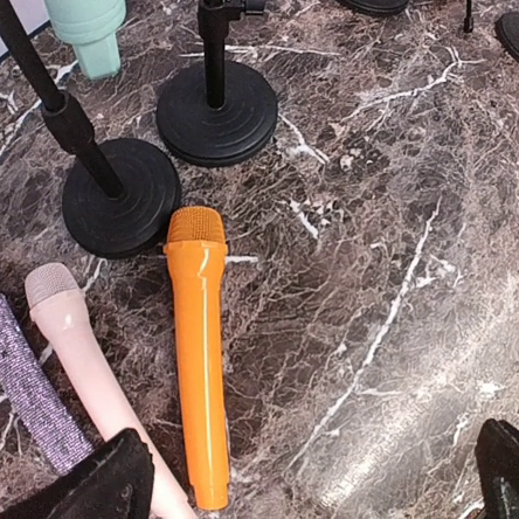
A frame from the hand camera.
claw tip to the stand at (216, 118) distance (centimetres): 30.7
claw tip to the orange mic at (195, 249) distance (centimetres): 21.0
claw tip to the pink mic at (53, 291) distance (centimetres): 25.2
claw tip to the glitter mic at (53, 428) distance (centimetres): 26.0
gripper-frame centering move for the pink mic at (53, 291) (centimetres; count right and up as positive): (-19.2, -5.1)
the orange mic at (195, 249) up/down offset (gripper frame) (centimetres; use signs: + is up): -3.3
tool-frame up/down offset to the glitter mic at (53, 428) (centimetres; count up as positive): -14.0
